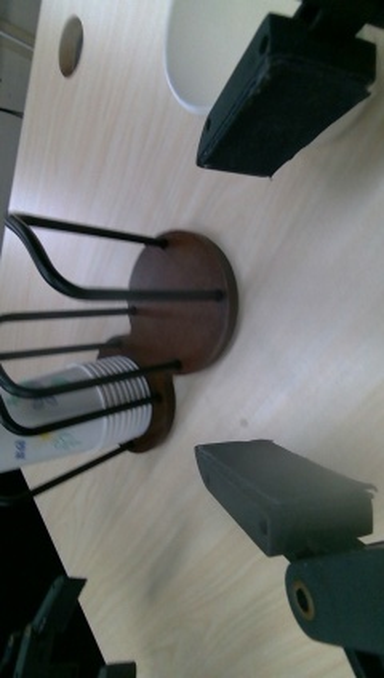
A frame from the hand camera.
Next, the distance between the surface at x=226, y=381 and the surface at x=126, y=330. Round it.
12 cm.

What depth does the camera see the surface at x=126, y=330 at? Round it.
32 cm.

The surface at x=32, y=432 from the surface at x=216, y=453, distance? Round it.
15 cm.

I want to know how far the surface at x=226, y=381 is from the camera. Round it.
25 cm.

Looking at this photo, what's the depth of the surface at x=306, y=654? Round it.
22 cm.

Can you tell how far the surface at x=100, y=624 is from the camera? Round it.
42 cm.

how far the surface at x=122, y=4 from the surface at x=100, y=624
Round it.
64 cm.

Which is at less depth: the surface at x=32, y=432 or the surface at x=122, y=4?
The surface at x=32, y=432.

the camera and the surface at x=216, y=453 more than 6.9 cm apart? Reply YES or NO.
YES.

